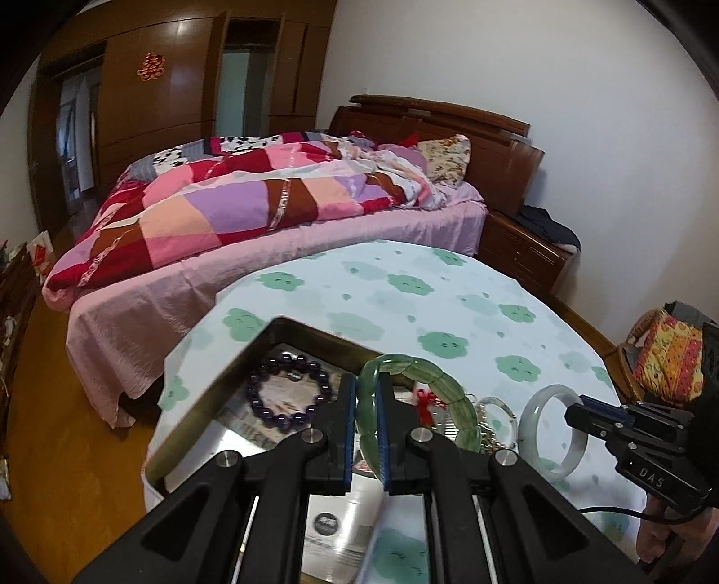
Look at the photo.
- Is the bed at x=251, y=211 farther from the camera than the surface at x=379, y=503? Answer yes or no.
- yes
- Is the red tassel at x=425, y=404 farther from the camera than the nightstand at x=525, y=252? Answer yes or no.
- no
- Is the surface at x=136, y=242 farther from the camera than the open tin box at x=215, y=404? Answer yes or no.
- yes
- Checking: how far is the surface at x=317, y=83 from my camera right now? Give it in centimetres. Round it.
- ~253 centimetres
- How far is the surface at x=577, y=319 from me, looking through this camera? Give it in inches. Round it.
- ~56 inches
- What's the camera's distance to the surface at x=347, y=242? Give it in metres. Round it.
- ~0.93 metres
